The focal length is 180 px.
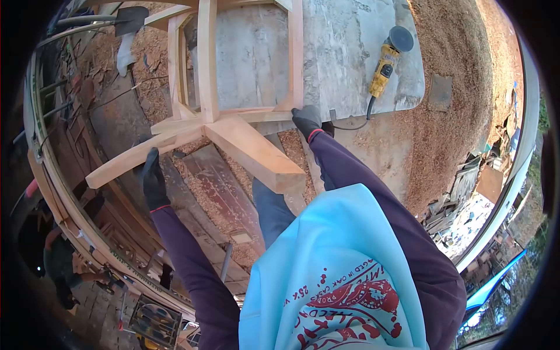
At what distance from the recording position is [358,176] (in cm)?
31.7

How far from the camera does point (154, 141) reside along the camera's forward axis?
0.343 m

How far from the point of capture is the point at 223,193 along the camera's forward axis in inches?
50.83

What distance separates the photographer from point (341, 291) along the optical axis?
0.445 ft

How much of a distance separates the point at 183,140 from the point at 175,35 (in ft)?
1.361

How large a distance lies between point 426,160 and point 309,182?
0.976 m

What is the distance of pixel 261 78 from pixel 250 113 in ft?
0.453

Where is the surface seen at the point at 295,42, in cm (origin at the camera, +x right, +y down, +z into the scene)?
(4.5, -40.3, 44.8)

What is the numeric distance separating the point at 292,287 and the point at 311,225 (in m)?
0.091

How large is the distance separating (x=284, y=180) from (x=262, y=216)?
0.449m

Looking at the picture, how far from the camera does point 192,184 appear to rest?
1.237 m

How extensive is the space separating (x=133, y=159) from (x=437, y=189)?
2193 mm

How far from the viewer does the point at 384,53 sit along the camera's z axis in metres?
0.433

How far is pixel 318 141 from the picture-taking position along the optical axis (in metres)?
0.429

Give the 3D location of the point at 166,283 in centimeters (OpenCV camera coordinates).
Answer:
(-155.4, 150.4, 171.2)

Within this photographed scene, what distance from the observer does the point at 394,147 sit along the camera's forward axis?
1053mm

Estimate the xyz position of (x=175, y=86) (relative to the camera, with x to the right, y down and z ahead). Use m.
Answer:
(-0.373, -0.303, 0.498)

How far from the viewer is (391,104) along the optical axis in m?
0.570
